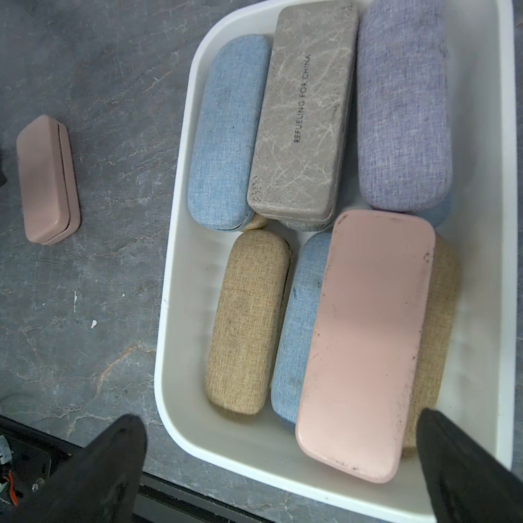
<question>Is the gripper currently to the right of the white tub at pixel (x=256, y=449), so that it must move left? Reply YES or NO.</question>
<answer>YES.</answer>
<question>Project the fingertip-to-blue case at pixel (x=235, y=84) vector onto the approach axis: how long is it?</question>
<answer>~0.216 m.</answer>
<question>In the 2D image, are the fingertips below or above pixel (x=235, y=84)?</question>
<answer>Below.</answer>
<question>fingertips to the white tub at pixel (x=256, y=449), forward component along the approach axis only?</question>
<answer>~0.081 m.</answer>
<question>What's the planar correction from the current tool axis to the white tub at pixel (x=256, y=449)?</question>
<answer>Left: 0.021 m / down: 0.138 m.</answer>
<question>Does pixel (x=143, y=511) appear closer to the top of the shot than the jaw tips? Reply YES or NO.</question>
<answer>NO.</answer>
